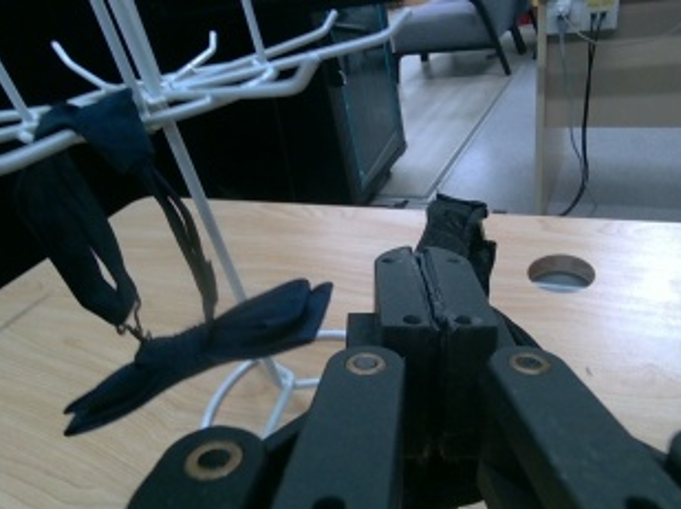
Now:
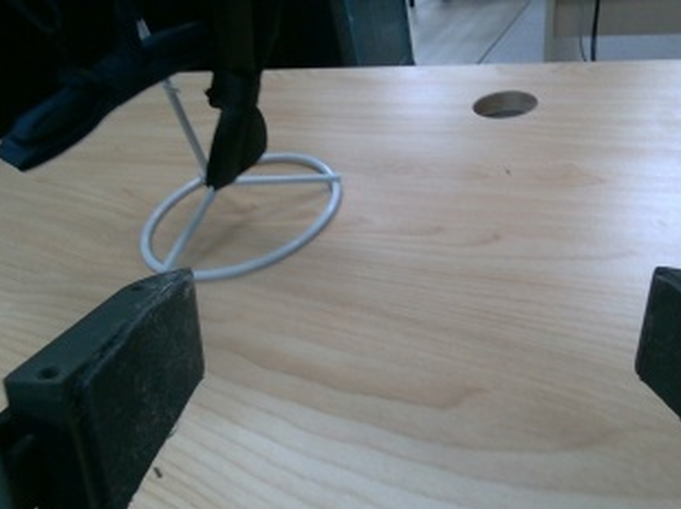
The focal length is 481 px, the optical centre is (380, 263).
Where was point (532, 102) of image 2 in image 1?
[587, 270]
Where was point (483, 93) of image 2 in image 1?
[535, 256]
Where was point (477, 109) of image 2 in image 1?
[530, 274]
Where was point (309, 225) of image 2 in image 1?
hidden
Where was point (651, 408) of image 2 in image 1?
out of view
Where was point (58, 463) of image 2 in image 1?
on the gripper
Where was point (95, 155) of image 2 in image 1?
hidden
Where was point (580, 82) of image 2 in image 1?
[632, 248]
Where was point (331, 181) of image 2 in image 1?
hidden
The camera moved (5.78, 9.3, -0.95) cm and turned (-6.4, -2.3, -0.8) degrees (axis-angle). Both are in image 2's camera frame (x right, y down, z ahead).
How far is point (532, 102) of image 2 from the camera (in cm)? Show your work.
In image 1: (587, 270)
Lens distortion: small
Without the rotation = (587, 270) rotated by (6.4, 2.3, 0.8) degrees = (612, 219)
Parallax in y = 219 − 102 = 117 px
Pixels from centre = 219 − 263 = -44 px
Depth = (focal length × move down − pixels from centre × move ahead) / parallax = (481 × 9.3 − (-44) × (-0.95)) / 117 = (4473.3 − 41.8) / 117 = 4431.5 / 117 = 37.9 cm
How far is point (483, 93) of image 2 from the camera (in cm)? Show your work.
In image 1: (535, 256)
Lens distortion: small
Without the rotation = (535, 256) rotated by (6.4, 2.3, 0.8) degrees = (558, 204)
Parallax in y = 204 − 93 = 111 px
Pixels from centre = 204 − 263 = -59 px
Depth = (focal length × move down − pixels from centre × move ahead) / parallax = (481 × 9.3 − (-59) × (-0.95)) / 111 = (4473.3 − 56.05) / 111 = 4417.25 / 111 = 39.8 cm
